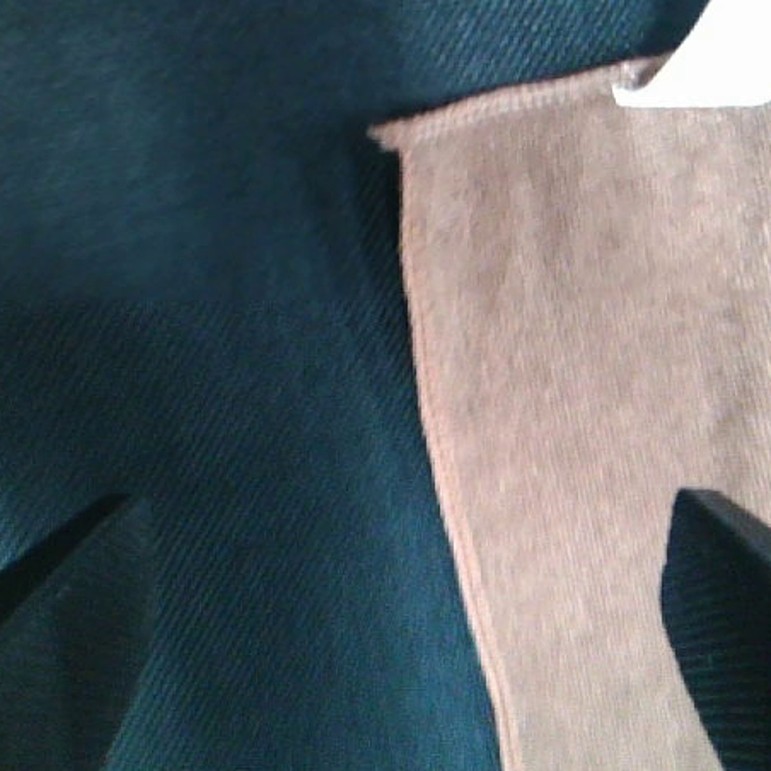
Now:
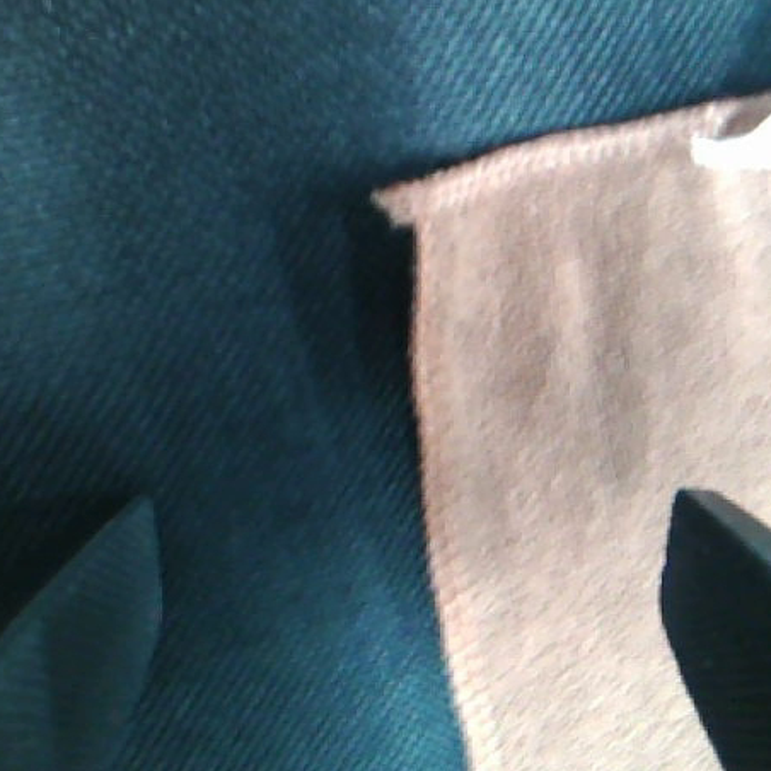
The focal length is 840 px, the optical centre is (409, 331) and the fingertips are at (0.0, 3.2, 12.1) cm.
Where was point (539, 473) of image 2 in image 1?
[504, 349]
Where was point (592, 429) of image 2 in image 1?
[544, 314]
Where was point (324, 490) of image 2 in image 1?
[340, 357]
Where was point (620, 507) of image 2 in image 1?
[569, 377]
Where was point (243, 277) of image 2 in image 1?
[276, 197]
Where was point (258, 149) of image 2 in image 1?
[286, 101]
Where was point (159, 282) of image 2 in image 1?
[218, 199]
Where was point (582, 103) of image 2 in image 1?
[528, 65]
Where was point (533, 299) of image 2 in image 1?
[493, 213]
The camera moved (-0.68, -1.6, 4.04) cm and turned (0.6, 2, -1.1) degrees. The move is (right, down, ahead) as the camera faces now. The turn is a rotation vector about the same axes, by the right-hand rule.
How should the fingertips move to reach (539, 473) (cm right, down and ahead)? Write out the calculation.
In image 1: (504, 349)
Lens distortion: small
Corrected for the turn = (504, 349) rotated by (-0.6, -2, 1.1) degrees = (474, 359)
Disparity in y = 359 − 473 = -114 px
Pixels from centre = 359 − 331 = 28 px
Depth = (focal length × move down − pixels from centre × move ahead) ÷ disparity = (840 × (-1.6) − 28 × 4.04) ÷ (-114) = (-1344 − 113.12) ÷ (-114) = -1457.12 ÷ (-114) = 12.8 cm
Right of the camera = (x − centre x) × depth ÷ focal length = (539 − 409) × 12.8 ÷ 840 = 2.0 cm
Down from the camera = (y − centre y) × depth ÷ focal length = (473 − 331) × 12.8 ÷ 840 = 2.2 cm
Offset = (right, down, depth) − fingertips = (2.0, 2.2, 12.8) − (0.0, 3.2, 12.1) = (2.0, -1.0, 0.7) cm
Between the fingers? maybe
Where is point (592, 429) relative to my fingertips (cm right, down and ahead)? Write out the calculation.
In image 1: (544, 314)
Lens distortion: small
Corrected for the turn = (544, 314) rotated by (-0.6, -2, 1.1) degrees = (514, 325)
Disparity in y = 325 − 429 = -104 px
Pixels from centre = 325 − 331 = -6 px
Depth = (focal length × move down − pixels from centre × move ahead) ÷ disparity = (840 × (-1.6) − (-6) × 4.04) ÷ (-104) = (-1344 − (-24.24)) ÷ (-104) = -1319.76 ÷ (-104) = 12.7 cm
Right of the camera = (x − centre x) × depth ÷ focal length = (592 − 409) × 12.7 ÷ 840 = 2.8 cm
Down from the camera = (y − centre y) × depth ÷ focal length = (429 − 331) × 12.7 ÷ 840 = 1.5 cm
Offset = (right, down, depth) − fingertips = (2.8, 1.5, 12.7) − (0.0, 3.2, 12.1) = (2.8, -1.7, 0.6) cm
Between the fingers? maybe
